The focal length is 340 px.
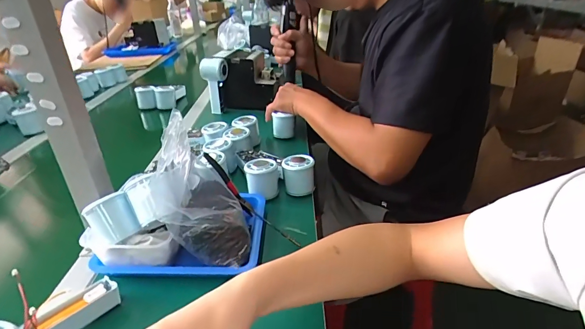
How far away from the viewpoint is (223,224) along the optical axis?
1.373 ft

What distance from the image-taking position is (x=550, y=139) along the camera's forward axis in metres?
1.61

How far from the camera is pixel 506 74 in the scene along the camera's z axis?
147.4cm

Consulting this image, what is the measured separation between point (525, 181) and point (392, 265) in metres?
1.30

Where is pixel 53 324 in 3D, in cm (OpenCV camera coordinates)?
(-24.5, 16.4, 34.8)

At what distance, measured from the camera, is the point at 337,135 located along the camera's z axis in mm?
640

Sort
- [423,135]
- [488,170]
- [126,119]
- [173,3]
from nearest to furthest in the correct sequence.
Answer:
[423,135], [126,119], [488,170], [173,3]

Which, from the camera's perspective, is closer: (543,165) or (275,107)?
(275,107)

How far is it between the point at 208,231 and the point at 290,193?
8.30 inches

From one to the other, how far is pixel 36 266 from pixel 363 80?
103.8cm

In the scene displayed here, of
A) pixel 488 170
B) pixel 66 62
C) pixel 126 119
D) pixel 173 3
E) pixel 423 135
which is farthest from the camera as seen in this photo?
pixel 173 3

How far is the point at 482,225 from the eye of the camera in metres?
0.34

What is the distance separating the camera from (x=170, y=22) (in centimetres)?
195.3

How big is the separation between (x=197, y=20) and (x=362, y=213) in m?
1.81

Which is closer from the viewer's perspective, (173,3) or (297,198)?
(297,198)

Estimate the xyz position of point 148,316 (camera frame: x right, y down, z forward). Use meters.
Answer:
(-0.176, 0.185, 0.412)

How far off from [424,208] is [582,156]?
3.623ft

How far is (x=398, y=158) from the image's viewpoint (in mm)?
572

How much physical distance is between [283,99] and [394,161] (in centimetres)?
30.5

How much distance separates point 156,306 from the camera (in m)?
0.42

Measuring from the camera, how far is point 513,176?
1390 mm

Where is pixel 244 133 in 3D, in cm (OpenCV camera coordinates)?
(-9.8, -6.3, 69.2)
